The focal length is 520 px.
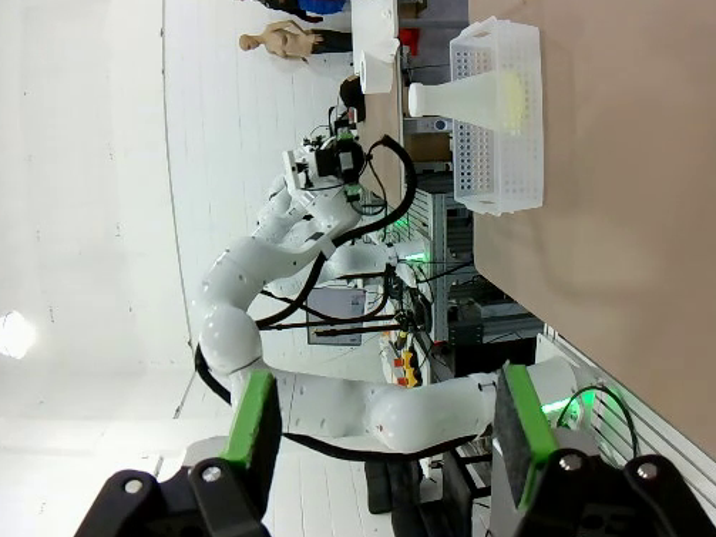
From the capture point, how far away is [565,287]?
678mm

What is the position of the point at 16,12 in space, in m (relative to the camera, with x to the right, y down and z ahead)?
(-3.205, -2.350, 3.632)

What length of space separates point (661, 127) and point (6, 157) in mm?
5134

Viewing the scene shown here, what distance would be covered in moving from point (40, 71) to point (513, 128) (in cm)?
471.9

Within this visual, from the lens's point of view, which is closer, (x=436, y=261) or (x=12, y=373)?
(x=436, y=261)

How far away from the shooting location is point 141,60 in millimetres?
4018

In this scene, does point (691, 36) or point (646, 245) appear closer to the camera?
point (691, 36)

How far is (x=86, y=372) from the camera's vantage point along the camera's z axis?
15.182ft

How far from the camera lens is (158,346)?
471.0 cm

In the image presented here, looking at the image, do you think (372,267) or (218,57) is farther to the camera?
(218,57)

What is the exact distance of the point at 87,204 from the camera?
4.256m

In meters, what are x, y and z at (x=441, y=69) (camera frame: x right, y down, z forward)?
(0.647, -1.538, 3.752)

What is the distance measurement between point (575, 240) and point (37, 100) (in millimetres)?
4831

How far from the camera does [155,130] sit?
4.210 meters

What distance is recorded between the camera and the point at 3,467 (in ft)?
10.513

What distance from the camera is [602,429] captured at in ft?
2.633

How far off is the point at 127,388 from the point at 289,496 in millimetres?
2083
